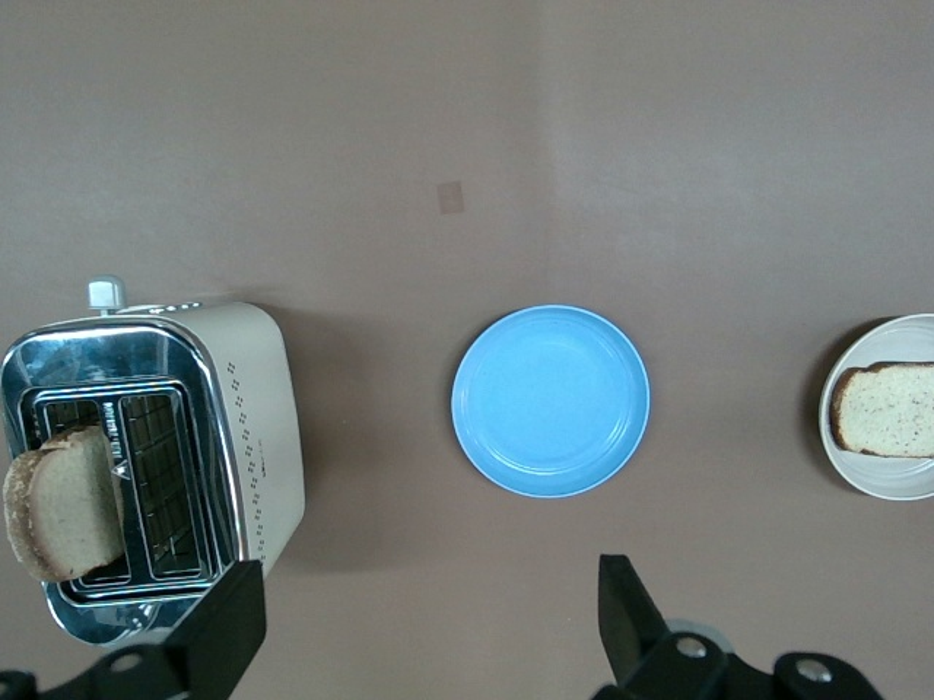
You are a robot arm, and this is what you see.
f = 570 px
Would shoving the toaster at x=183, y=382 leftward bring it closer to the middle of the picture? no
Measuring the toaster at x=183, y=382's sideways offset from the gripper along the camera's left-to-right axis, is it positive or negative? negative
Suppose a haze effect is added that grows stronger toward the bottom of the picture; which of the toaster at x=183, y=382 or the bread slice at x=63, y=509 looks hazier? the bread slice
